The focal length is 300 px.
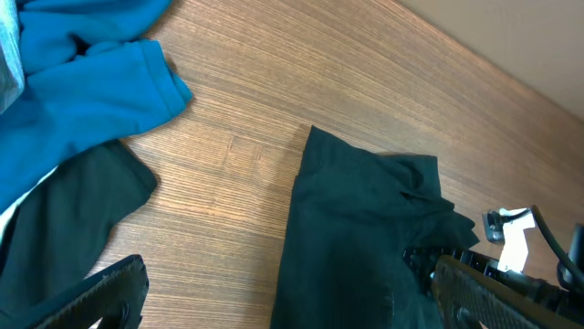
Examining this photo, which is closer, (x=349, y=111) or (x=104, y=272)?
(x=104, y=272)

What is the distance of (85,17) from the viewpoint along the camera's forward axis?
0.27 metres

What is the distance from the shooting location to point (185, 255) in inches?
12.37

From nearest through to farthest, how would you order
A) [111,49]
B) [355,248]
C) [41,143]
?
[41,143] → [111,49] → [355,248]

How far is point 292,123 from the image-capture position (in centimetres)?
37.3

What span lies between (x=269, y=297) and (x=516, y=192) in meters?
0.50

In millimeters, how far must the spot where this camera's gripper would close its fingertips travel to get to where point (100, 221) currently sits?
250

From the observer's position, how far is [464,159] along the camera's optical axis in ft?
1.62

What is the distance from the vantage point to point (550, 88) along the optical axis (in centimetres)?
56.8

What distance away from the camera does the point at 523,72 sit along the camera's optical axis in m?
0.54

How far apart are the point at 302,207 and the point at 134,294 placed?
0.931 ft

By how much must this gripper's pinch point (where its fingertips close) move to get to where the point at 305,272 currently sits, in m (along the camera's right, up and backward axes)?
(0.016, -0.096, -0.263)

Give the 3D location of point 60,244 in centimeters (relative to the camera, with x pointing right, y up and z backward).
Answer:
(-20.7, -7.0, -26.2)

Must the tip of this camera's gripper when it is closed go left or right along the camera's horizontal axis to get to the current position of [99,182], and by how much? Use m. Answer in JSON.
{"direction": "left", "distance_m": 0.178}

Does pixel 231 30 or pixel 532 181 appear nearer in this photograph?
pixel 231 30

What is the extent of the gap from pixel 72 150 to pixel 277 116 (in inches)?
8.30

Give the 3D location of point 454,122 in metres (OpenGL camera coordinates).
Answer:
(0.270, 0.072, -0.491)

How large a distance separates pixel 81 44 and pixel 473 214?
0.58 meters

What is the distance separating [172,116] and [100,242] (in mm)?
137

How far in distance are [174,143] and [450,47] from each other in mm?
467

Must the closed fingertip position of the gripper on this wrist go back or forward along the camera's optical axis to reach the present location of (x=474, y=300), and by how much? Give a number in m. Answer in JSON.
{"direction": "back", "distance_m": 0.020}

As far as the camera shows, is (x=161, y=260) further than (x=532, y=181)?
No

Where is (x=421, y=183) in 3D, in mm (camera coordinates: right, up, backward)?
(188, -26, -432)

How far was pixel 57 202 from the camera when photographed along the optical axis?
25.9 centimetres

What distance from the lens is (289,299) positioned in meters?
0.35

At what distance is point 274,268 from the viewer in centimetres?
35.2

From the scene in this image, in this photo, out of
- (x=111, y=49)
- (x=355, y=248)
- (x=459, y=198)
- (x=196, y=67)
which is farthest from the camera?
(x=459, y=198)
